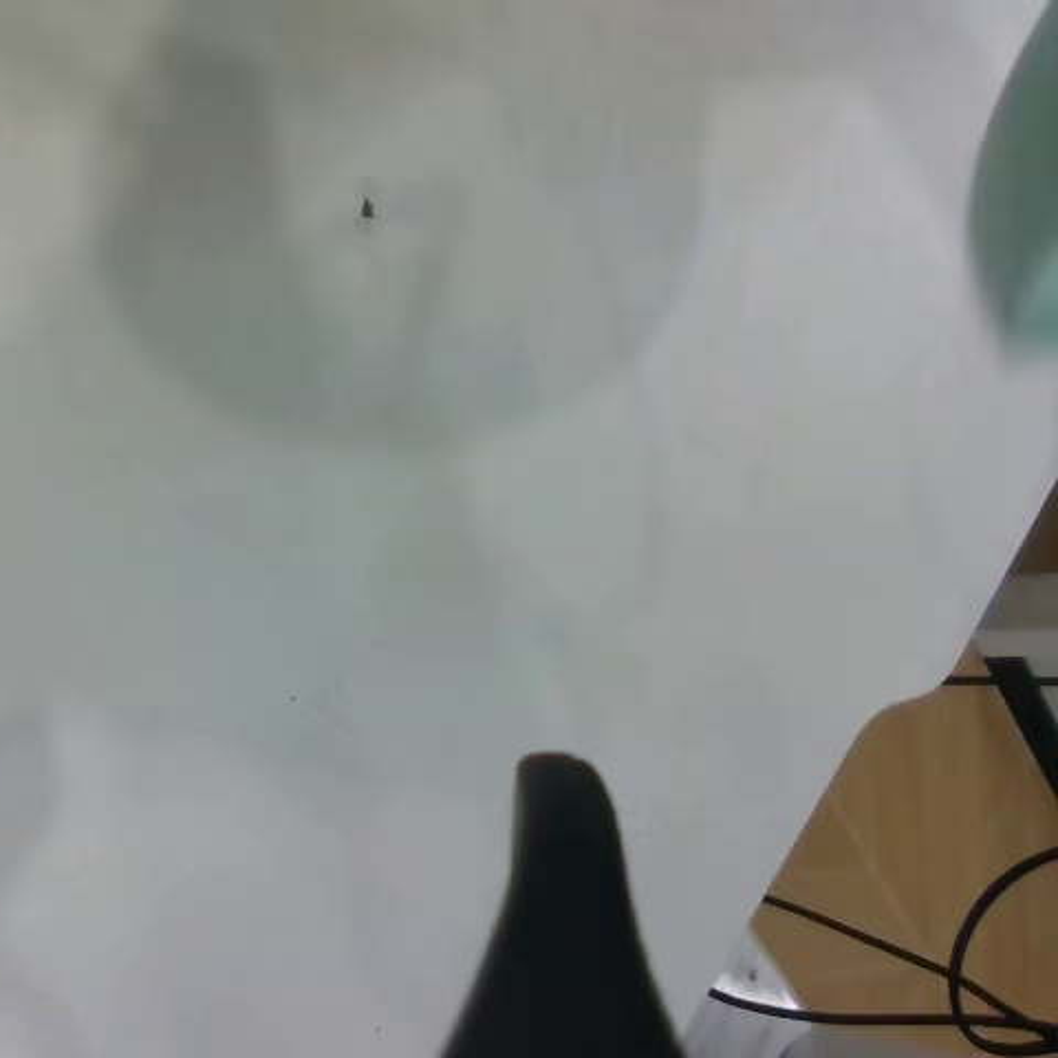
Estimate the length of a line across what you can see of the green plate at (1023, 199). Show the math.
True size ≈ 11.2 cm
Opposite edges: (1013, 67), (1013, 344)
Size in pixels = 344 − 67 = 277 px
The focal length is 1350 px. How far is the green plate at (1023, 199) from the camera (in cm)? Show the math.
Depth = focal length × true size ÷ size in pixels = 1350 × 11.2 ÷ 277 = 54.6 cm
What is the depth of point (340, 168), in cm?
32.9
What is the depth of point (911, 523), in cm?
48.3
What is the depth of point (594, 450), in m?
0.380
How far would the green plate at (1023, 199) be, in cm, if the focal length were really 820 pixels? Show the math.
Depth = focal length × true size ÷ size in pixels = 820 × 11.2 ÷ 277 = 33.2 cm
